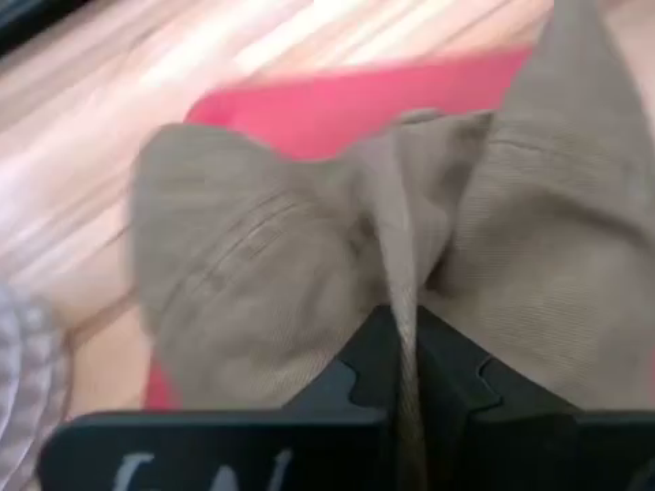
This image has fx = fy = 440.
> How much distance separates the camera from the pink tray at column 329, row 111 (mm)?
The distance from the camera to the pink tray at column 329, row 111 is 264mm.
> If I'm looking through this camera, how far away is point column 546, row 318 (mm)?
The camera is separated from point column 546, row 318 by 140mm.
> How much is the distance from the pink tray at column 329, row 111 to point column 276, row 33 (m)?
In the real scene, the pink tray at column 329, row 111 and point column 276, row 33 are separated by 0.077m, point to point.
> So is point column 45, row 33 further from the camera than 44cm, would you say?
No.
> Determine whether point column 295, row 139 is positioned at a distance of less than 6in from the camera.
No.
